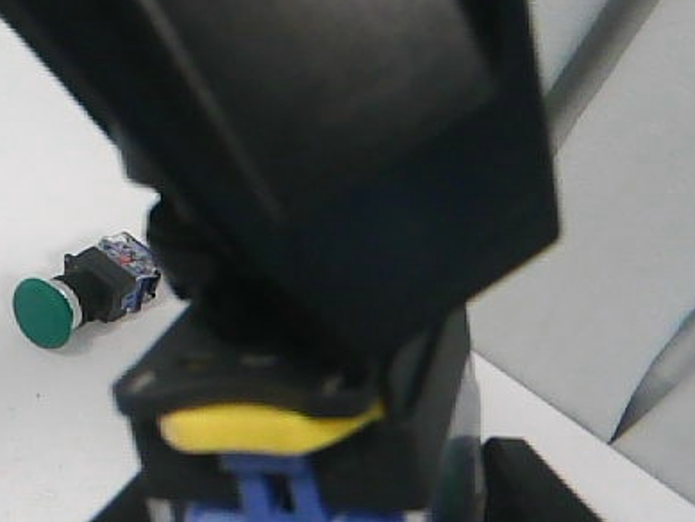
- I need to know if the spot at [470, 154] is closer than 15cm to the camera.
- yep
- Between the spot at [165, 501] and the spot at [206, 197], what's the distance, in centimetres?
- about 3.7cm
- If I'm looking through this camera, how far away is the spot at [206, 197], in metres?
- about 0.060m
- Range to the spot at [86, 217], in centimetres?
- about 54.4cm
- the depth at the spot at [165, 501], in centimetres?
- about 8.4cm
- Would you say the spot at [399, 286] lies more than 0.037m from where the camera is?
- yep
